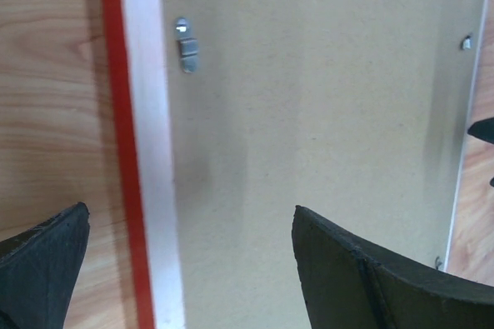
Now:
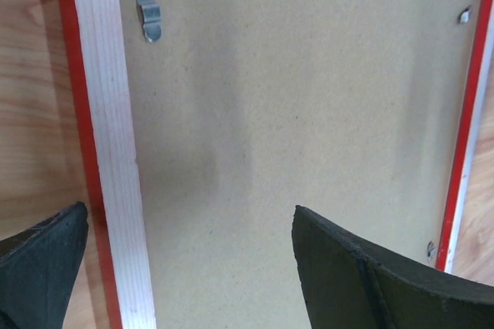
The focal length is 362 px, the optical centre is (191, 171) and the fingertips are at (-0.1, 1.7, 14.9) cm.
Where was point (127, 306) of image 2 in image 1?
[160, 317]
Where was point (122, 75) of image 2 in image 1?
[163, 104]
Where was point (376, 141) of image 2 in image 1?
[386, 160]
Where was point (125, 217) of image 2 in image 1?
[162, 233]
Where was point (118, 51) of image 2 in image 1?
[161, 83]
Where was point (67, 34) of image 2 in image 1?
[113, 68]
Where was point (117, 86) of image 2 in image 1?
[159, 114]
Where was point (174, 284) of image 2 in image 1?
[202, 295]
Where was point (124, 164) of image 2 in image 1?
[163, 184]
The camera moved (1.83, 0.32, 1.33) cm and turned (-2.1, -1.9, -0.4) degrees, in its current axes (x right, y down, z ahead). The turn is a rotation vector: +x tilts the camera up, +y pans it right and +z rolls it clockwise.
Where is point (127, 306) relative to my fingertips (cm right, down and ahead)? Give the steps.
In image 1: (160, 317)
Lens distortion: small
Without the rotation = (160, 317) rotated by (2.1, 1.9, 0.4) degrees = (171, 301)
Disparity in x = 171 − 127 = 44 px
Pixels from centre = 171 − 191 = -20 px
Depth = (focal length × move right − pixels from centre × move ahead) ÷ disparity = (362 × 1.83 − (-20) × 1.33) ÷ 44 = (662.46 − (-26.6)) ÷ 44 = 689.06 ÷ 44 = 15.7 cm
Right of the camera = (x − centre x) × depth ÷ focal length = (127 − 191) × 15.7 ÷ 362 = -2.8 cm
Down from the camera = (y − centre y) × depth ÷ focal length = (306 − 171) × 15.7 ÷ 362 = 5.9 cm
From the fingertips = (right, down, depth) − fingertips = (-2.8, 5.9, 15.7) − (-0.1, 1.7, 14.9) = (-2.7, 4.2, 0.8) cm
Between the fingers? no
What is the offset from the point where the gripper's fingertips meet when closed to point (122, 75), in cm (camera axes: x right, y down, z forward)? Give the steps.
In image 1: (163, 104)
Lens distortion: small
Without the rotation = (163, 104) rotated by (2.1, 1.9, 0.4) degrees = (175, 90)
Disparity in x = 175 − 122 = 53 px
Pixels from centre = 175 − 191 = -16 px
Depth = (focal length × move right − pixels from centre × move ahead) ÷ disparity = (362 × 1.83 − (-16) × 1.33) ÷ 53 = (662.46 − (-21.28)) ÷ 53 = 683.74 ÷ 53 = 12.9 cm
Right of the camera = (x − centre x) × depth ÷ focal length = (122 − 191) × 12.9 ÷ 362 = -2.5 cm
Down from the camera = (y − centre y) × depth ÷ focal length = (75 − 171) × 12.9 ÷ 362 = -3.4 cm
From the fingertips = (right, down, depth) − fingertips = (-2.5, -3.4, 12.9) − (-0.1, 1.7, 14.9) = (-2.4, -5.1, -2.0) cm
Between the fingers? no
